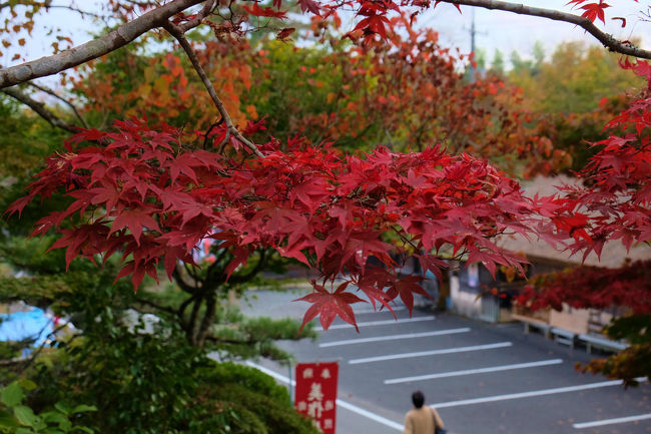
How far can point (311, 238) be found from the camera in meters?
1.28

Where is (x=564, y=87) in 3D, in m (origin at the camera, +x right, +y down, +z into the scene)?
(10.31, -5.58, 23.23)

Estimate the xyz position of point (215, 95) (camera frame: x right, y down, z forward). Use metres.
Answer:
(-0.40, -0.44, 1.97)

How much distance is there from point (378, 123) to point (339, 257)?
505cm

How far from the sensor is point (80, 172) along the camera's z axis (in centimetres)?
178

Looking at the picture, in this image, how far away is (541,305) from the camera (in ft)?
18.2

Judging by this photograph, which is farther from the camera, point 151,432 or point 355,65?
point 355,65

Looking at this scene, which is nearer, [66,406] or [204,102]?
[66,406]

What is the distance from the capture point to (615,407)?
840 centimetres

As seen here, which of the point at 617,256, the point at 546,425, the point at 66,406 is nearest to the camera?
the point at 66,406

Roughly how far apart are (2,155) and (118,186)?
266 centimetres

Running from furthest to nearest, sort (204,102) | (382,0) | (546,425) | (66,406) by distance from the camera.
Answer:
1. (546,425)
2. (204,102)
3. (66,406)
4. (382,0)

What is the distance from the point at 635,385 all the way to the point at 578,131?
2.81 meters

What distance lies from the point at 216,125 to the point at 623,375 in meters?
4.56

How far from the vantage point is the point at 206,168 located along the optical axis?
1.65 m

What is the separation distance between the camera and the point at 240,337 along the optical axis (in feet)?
19.8

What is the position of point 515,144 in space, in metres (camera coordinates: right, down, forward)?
(2.14, -0.81, 6.07)

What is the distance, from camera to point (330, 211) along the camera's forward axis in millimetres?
1363

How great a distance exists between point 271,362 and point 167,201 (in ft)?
32.6

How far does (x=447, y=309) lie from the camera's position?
15.2 metres

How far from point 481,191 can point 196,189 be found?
32.8 inches

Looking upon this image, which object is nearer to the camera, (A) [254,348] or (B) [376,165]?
(B) [376,165]

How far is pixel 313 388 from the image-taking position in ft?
19.7
